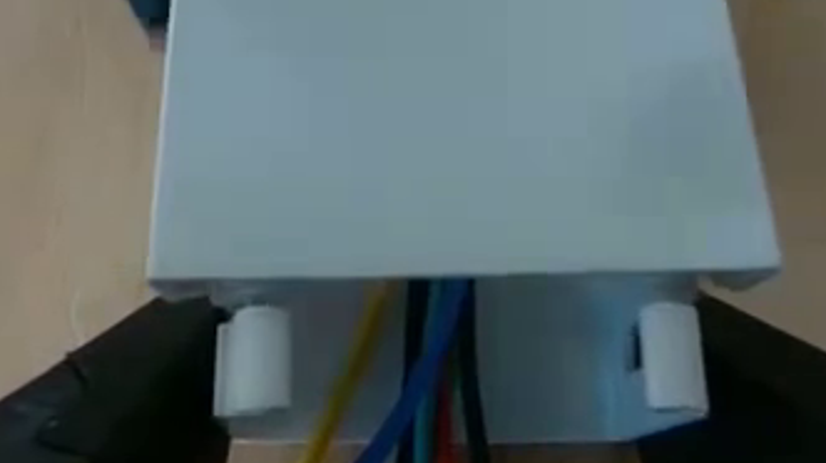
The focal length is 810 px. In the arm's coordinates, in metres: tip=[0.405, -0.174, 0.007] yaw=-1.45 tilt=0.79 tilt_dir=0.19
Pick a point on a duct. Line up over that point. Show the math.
Duct: pixel (451, 23)
Going straight down, the gripper lands at: (430, 295)
Error right in the picture ~ 0.001 m
Error up in the picture ~ 0.011 m
Picture right, in the arm's axes = (cos(yaw), sin(yaw)) = (cos(-1.45), sin(-1.45)) = (0.121, -0.993)
Picture up, in the arm's axes = (-sin(yaw), cos(yaw)) = (0.993, 0.121)
Move = error right * picture right + error up * picture up = 0.001 * (0.121, -0.993) + 0.011 * (0.993, 0.121) = (0.011, 0.000) m
Goal = tip + move = (0.405, -0.174) + (0.011, 0.000) = (0.416, -0.174) m
Length of the move = sqrt(0.011**2 + 0.000**2) = 0.011 m
Lined up before moving (within 0.02 m)? 0.011 < 0.02, so yes
